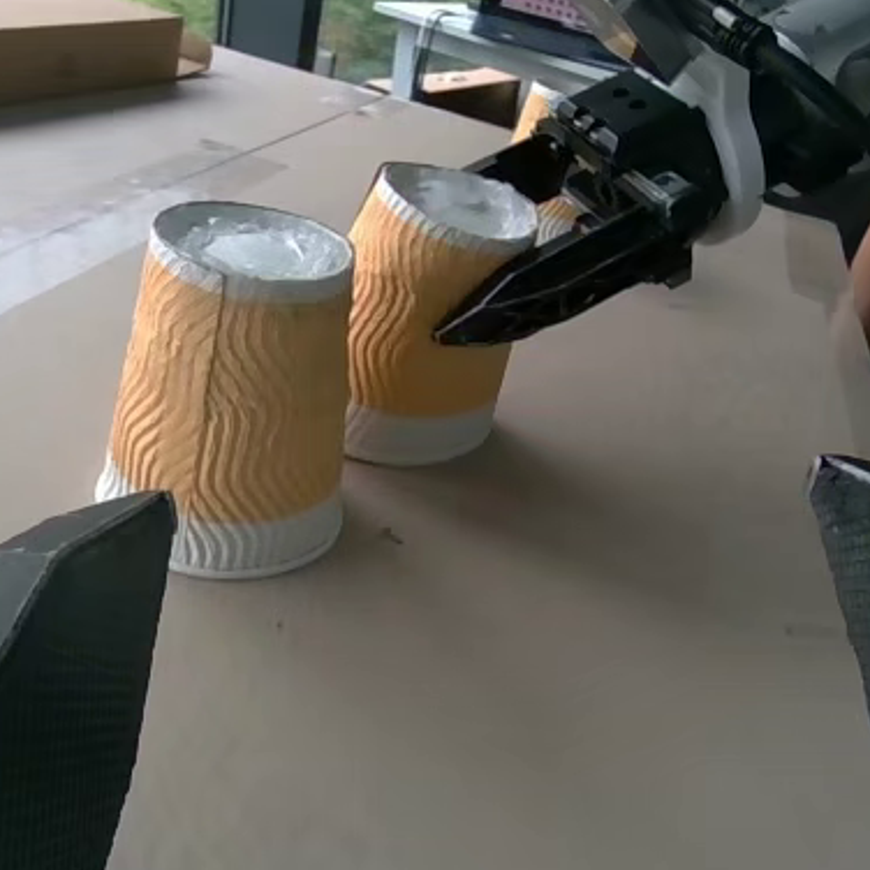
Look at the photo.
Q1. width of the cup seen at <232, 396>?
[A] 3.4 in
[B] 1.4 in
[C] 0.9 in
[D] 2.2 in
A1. [D]

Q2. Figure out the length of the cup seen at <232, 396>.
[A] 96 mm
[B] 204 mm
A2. [A]

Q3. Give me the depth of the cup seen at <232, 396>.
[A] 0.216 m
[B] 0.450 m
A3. [A]

